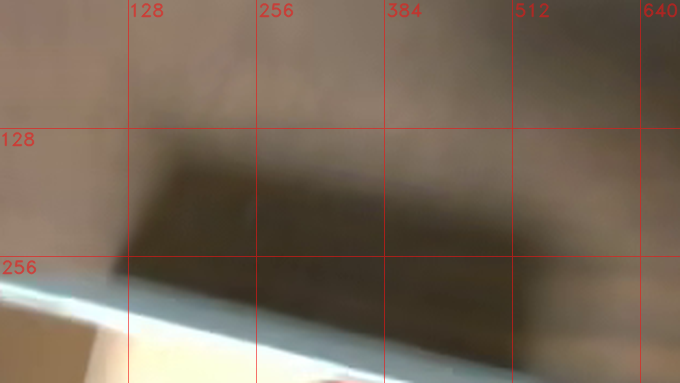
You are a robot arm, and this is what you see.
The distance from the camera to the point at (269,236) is 12.0 in.
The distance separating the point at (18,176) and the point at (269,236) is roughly 4.5 in.
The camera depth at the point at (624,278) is 11.4 in.
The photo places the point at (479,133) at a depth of 11.9 in.
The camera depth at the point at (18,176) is 12.5 in.
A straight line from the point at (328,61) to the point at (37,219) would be 5.7 in long.
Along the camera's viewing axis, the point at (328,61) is 12.3 in out.
